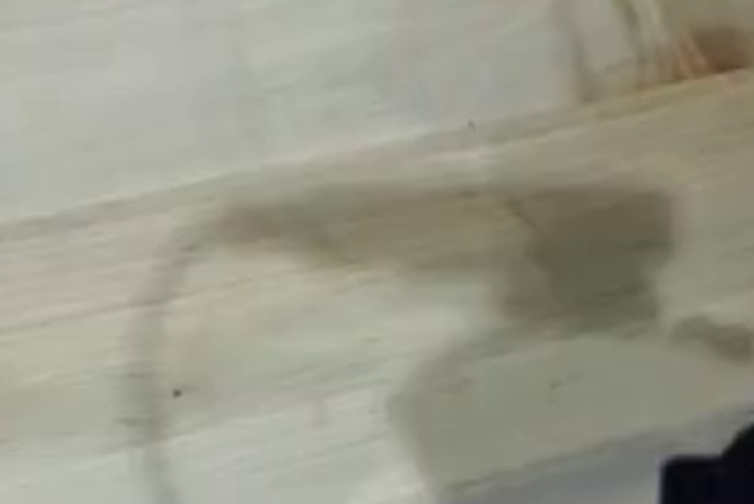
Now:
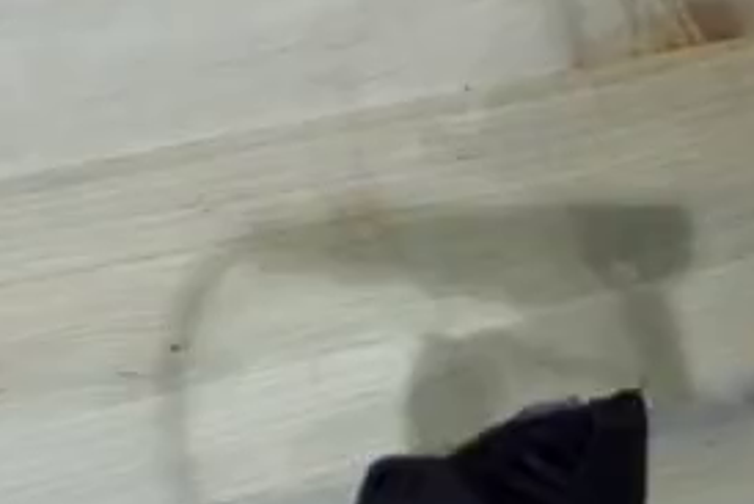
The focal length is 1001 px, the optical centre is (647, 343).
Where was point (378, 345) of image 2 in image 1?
[383, 386]
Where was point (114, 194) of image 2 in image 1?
[113, 237]
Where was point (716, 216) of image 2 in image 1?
[727, 249]
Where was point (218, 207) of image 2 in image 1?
[220, 249]
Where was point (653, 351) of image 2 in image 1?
[662, 386]
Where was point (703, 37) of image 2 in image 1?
[709, 67]
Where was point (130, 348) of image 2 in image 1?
[132, 394]
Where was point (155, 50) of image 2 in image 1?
[153, 91]
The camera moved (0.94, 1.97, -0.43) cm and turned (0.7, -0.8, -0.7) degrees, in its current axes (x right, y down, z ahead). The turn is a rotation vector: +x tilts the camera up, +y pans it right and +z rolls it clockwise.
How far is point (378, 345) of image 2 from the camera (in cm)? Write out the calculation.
Same point in image 1: (383, 386)
Lens distortion: small
Without the rotation = (383, 386) rotated by (-0.7, 0.8, 0.7) degrees = (397, 395)
Parallax in y = 395 - 345 = 50 px
Pixels from centre = 395 - 343 = 52 px
Depth = (focal length * move down - pixels from centre * move ahead) / parallax = (1001 * 1.97 - 52 * (-0.43)) / 50 = (1971.97 - (-22.36)) / 50 = 1994.33 / 50 = 39.9 cm
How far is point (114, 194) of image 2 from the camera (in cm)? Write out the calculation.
Same point in image 1: (113, 237)
Lens distortion: small
Without the rotation = (113, 237) rotated by (-0.7, 0.8, 0.7) degrees = (133, 244)
Parallax in y = 244 - 194 = 50 px
Pixels from centre = 244 - 343 = -99 px
Depth = (focal length * move down - pixels from centre * move ahead) / parallax = (1001 * 1.97 - (-99) * (-0.43)) / 50 = (1971.97 - 42.57) / 50 = 1929.4 / 50 = 38.6 cm
